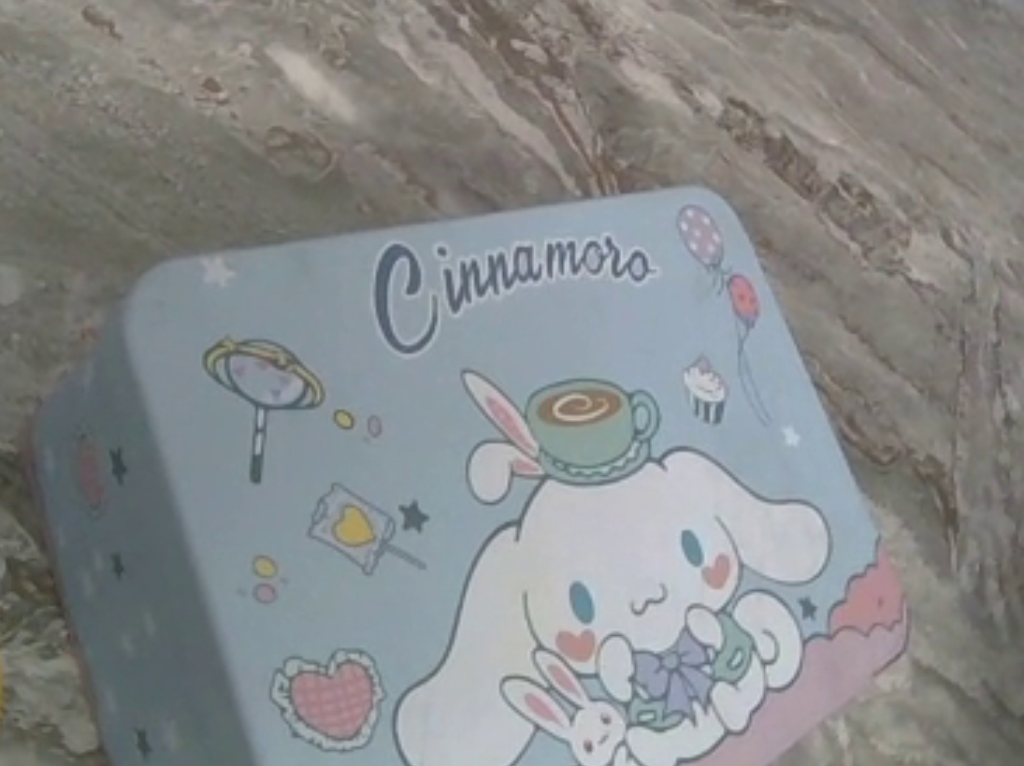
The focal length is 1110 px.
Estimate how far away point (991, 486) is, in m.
0.461
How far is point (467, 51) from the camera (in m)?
0.380
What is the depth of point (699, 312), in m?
0.273
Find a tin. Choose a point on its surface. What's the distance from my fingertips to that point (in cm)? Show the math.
Where the fingertips would meet: pixel (536, 654), depth ≈ 9.3 cm
Tin: pixel (483, 607), depth ≈ 20.2 cm
Ahead = object depth − fingertip depth = 20.2 − 9.3 = 10.9 cm
Right of the fingertips ≈ -0.8 cm
Down from the fingertips ≈ 3.2 cm
Total distance = √(ahead² + right² + down²) = √(10.9² + (-0.8)² + 3.2²) = 11.4 cm
